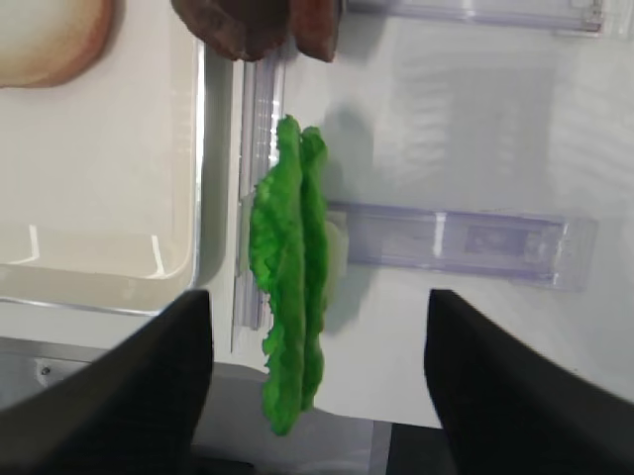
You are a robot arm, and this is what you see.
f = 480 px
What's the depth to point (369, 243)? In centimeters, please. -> I'd estimate 26.2 centimeters.
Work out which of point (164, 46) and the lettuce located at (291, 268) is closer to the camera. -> The lettuce located at (291, 268), by the look of it.
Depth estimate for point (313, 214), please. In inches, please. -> 6.9 inches, roughly.
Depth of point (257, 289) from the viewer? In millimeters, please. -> It's roughly 272 millimeters from the lens.
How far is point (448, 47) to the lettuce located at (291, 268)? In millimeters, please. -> It comes to 152 millimeters.
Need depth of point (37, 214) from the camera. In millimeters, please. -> Its depth is about 269 millimeters.
